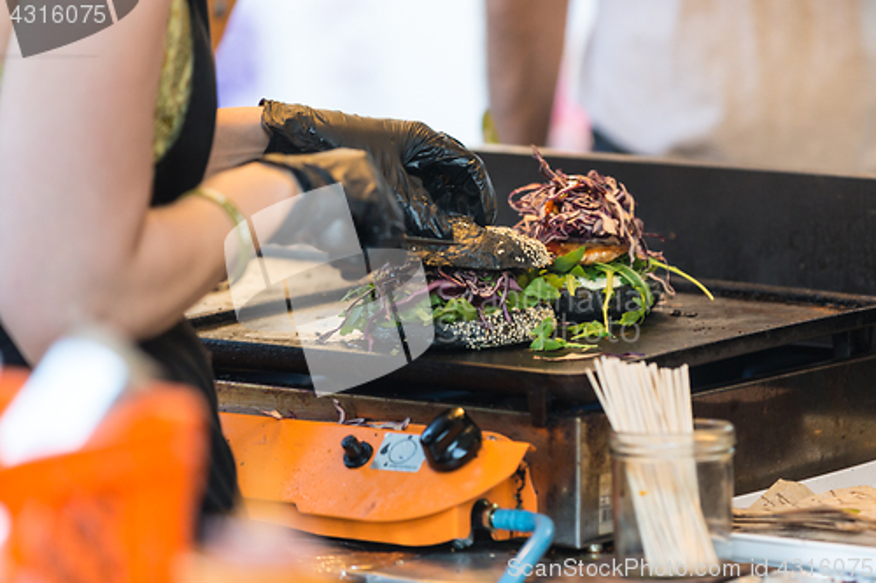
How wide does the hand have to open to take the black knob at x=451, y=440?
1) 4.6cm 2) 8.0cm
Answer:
1
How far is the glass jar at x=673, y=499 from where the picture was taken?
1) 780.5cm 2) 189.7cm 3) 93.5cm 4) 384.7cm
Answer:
3
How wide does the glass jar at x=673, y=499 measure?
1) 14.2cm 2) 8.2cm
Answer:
2
